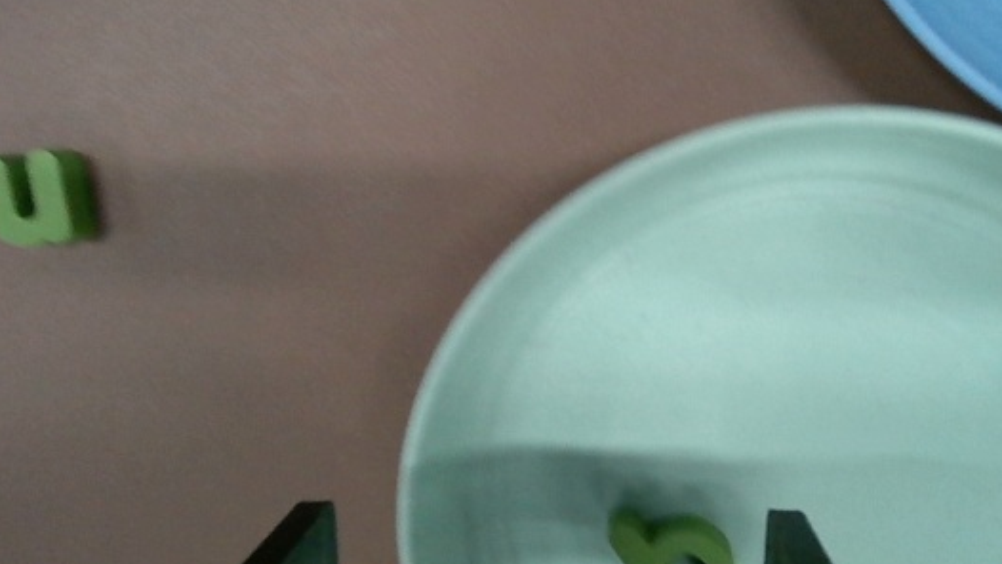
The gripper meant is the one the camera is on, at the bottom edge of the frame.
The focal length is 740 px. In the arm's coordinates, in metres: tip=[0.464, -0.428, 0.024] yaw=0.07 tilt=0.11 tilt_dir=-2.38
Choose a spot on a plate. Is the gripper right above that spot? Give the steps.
Plate: pixel (903, 324)
Spot straight below the gripper: (567, 489)
Error right in the image ≈ 0.082 m
Error up in the image ≈ 0.043 m
Image right, in the arm's axes = (cos(yaw), sin(yaw)) = (cos(0.07), sin(0.07)) = (0.998, 0.070)
Image up, in the arm's axes = (-sin(yaw), cos(yaw)) = (-0.070, 0.998)
Move = error right · image right + error up · image up = 0.082 · (0.998, 0.070) + 0.043 · (-0.070, 0.998) = (0.079, 0.049) m
Goal = tip + move = (0.464, -0.428) + (0.079, 0.049) = (0.543, -0.379) m
Distance to move = √(0.079² + 0.049²) = 0.093 m
Lined up (within 0.02 m)? 0.093 ≥ 0.02, so no
